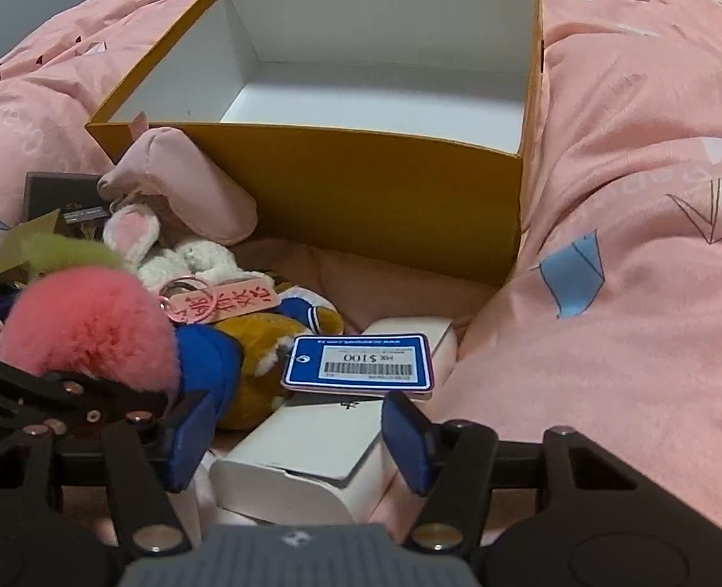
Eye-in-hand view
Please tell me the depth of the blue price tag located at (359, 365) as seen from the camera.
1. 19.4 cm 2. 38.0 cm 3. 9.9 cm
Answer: 1
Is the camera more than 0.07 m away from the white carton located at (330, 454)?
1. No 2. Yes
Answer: 2
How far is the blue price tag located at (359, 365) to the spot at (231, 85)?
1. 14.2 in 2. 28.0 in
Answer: 1
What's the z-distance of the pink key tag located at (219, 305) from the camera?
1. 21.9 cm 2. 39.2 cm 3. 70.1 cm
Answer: 1
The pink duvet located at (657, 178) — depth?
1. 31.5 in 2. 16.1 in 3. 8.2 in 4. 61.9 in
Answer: 3
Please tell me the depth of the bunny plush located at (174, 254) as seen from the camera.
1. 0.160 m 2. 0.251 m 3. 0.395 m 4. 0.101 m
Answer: 2
